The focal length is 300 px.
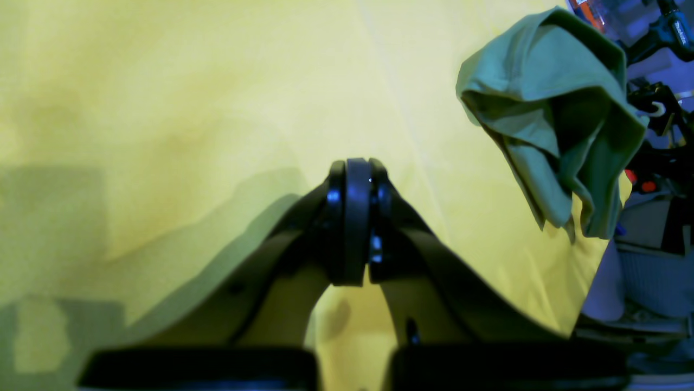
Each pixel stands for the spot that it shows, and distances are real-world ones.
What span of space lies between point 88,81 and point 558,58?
323 mm

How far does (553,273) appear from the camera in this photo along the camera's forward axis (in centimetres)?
28.6

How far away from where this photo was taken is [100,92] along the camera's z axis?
10.8 cm

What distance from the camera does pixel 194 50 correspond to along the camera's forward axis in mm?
132

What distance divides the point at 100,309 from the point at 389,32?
22.7cm

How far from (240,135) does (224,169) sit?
1.8 centimetres

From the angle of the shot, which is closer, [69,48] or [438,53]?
[69,48]

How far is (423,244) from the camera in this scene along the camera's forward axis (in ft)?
0.248

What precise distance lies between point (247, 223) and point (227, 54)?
3.20 inches

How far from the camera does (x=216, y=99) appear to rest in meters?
0.133

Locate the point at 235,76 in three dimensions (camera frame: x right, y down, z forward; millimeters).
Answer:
(-56, -58, 140)

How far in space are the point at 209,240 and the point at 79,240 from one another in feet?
0.131

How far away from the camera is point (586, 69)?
24.7cm

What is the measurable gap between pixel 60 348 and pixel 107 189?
0.173 ft

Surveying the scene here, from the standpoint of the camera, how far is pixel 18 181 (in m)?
0.090

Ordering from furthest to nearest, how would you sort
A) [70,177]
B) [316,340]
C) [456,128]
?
[456,128]
[316,340]
[70,177]

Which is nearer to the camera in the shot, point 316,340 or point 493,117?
point 316,340

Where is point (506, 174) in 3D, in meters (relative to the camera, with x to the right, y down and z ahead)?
(0.141, -0.022, 0.271)

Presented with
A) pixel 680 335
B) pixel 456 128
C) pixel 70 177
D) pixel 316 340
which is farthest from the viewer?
pixel 680 335

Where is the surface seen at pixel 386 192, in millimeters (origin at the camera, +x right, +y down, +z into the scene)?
(11, -2, 98)

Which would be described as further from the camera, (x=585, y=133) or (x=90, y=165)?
(x=585, y=133)

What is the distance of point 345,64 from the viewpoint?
182mm

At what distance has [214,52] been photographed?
5.39 inches
